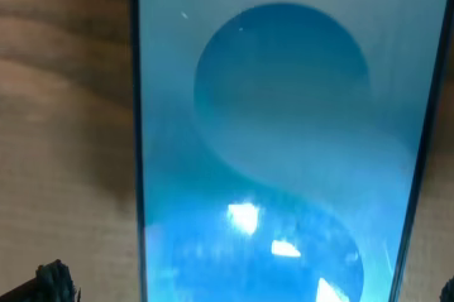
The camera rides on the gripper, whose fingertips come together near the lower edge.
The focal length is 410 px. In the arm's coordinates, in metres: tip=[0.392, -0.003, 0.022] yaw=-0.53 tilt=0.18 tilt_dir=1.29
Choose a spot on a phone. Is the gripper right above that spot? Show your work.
Phone: at (292, 17)
Where the gripper would land: (257, 254)
Offset right in the image ~ 0.008 m
Offset up in the image ~ 0.062 m
Image right, in the arm's axes = (cos(yaw), sin(yaw)) = (cos(-0.53), sin(-0.53)) = (0.863, -0.506)
Image up, in the arm's axes = (-sin(yaw), cos(yaw)) = (0.506, 0.863)
Move = offset right * image right + offset up * image up = 0.008 * (0.863, -0.506) + 0.062 * (0.506, 0.863) = (0.038, 0.049) m
New position = tip + move = (0.392, -0.003) + (0.038, 0.049) = (0.430, 0.046) m
Distance to move = sqrt(0.038**2 + 0.049**2) = 0.062 m
Lined up (within 0.02 m)? 0.062 >= 0.02, so no
